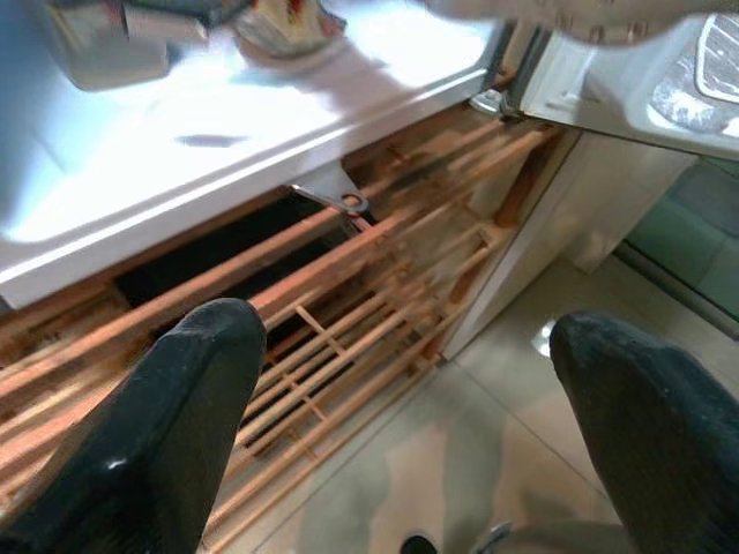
In camera coordinates, the spot at (x=60, y=278) has a depth of 0.218 metres.
By my estimate, the spot at (x=56, y=118) is 0.240 metres from the camera.
The spot at (x=73, y=214) lies at roughly 0.215 metres from the camera.
Between the spot at (x=539, y=479) and the spot at (x=480, y=117), the distance is 0.721 metres.
